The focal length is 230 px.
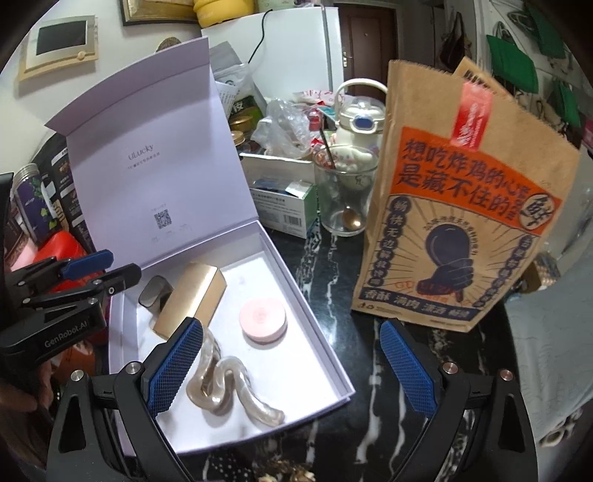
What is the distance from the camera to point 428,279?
0.171 metres

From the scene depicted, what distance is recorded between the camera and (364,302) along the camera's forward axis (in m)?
0.225

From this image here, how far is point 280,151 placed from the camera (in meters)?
0.335

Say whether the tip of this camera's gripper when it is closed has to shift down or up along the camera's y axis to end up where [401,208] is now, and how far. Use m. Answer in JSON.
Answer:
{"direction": "up", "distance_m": 0.066}

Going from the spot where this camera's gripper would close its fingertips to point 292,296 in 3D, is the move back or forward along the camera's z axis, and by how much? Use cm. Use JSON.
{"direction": "forward", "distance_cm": 10.4}

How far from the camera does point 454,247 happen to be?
14.0 cm

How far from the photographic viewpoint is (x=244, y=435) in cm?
16.5

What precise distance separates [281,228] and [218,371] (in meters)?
0.217

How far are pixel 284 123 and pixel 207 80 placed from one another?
14.3 centimetres

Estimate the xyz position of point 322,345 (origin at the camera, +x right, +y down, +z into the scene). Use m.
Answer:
(0.027, 0.080, 0.187)

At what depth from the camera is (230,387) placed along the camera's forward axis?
181 mm

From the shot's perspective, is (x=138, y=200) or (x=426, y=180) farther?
(x=138, y=200)

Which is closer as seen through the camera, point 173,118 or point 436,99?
point 436,99

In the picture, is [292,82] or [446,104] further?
[292,82]

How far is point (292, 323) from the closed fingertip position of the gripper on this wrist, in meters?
0.120

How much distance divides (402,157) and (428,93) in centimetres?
4.2

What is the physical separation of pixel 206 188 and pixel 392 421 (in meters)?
0.321

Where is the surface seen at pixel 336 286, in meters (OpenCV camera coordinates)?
(0.054, 0.040, 0.273)

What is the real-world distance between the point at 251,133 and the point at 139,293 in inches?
14.26

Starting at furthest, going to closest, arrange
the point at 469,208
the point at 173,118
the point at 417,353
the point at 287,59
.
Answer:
the point at 287,59 > the point at 173,118 > the point at 469,208 > the point at 417,353

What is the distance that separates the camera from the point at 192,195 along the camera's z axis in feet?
0.803

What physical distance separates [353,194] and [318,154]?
0.237 ft

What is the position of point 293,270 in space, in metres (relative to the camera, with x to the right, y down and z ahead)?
(0.002, 0.022, 0.296)

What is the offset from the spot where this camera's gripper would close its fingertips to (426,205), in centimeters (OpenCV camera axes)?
(8.7, -6.8, 0.0)

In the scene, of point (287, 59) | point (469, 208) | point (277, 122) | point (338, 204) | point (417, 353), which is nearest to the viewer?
point (417, 353)

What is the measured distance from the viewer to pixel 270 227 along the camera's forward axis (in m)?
0.348

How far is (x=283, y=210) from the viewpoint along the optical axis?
30.8cm
